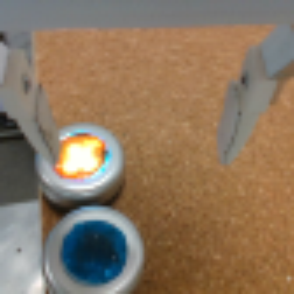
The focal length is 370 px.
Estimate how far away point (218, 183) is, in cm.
32.0
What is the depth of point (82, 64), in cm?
38.4
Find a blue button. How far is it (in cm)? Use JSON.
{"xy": [92, 253], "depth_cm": 23.7}
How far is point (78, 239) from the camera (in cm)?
24.2
